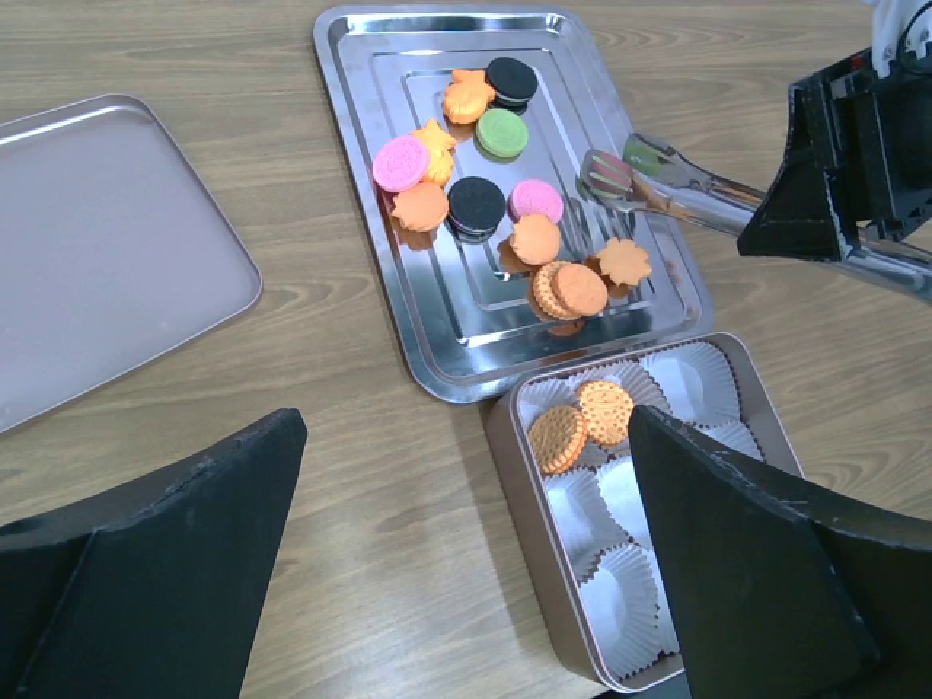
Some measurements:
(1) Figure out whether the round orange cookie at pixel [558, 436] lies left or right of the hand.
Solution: right
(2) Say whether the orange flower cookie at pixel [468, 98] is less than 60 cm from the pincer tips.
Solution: Yes.
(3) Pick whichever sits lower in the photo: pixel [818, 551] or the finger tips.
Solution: Pixel [818, 551].
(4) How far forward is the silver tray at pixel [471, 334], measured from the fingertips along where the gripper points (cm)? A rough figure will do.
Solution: 19
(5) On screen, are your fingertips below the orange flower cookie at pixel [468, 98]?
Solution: Yes.
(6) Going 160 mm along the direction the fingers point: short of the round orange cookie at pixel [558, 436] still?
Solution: No.
